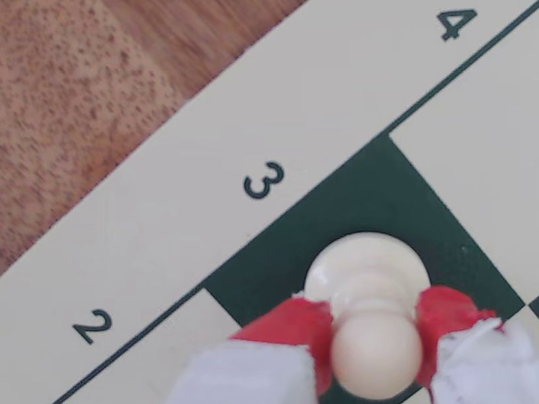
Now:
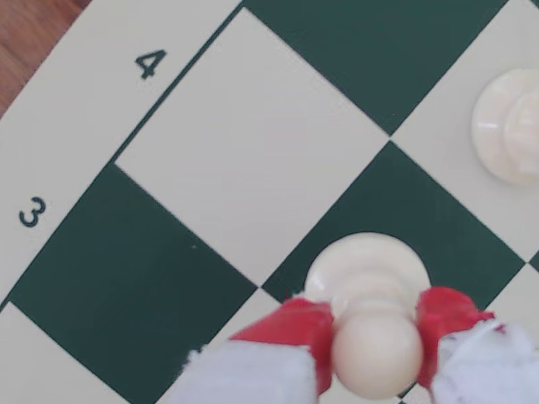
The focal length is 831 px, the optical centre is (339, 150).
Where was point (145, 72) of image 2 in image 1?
[448, 32]
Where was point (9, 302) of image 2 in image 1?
[204, 290]
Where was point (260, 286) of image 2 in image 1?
[527, 304]
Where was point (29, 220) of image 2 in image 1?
[257, 190]
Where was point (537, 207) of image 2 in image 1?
out of view
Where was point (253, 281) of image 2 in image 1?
[522, 297]
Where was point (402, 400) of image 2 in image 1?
out of view
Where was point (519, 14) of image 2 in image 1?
out of view
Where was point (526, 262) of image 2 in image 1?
out of view
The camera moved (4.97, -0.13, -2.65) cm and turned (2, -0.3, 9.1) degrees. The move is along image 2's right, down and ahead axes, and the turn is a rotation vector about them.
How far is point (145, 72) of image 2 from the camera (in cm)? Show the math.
In image 1: (448, 32)
Lens distortion: too large to triangulate
Estimated depth ≈ 14.9 cm
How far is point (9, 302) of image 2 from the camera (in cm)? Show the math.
In image 1: (204, 290)
Lens distortion: too large to triangulate
Estimated depth ≈ 15.2 cm
